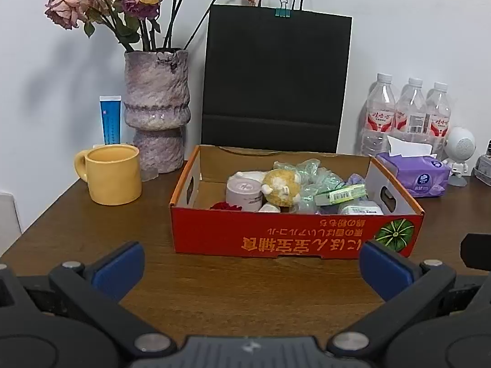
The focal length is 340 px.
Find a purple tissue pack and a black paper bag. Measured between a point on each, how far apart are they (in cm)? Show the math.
Purple tissue pack: at (423, 176), depth ~ 60.1 cm
Black paper bag: at (274, 80), depth ~ 58.7 cm
Gap in the image plane ~ 34.0 cm
Depth gap = 60.1 - 58.7 = 1.4 cm
Straight-line distance = sqrt(gap in the image plane**2 + depth gap**2) = sqrt(34.0**2 + 1.4**2) = 34.0 cm
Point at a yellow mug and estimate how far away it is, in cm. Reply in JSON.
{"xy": [108, 168], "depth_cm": 49.8}
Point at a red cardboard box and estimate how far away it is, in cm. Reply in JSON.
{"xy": [204, 231], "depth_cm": 40.6}
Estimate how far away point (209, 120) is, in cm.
61.1
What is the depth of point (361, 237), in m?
0.413
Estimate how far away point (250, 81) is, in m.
0.588
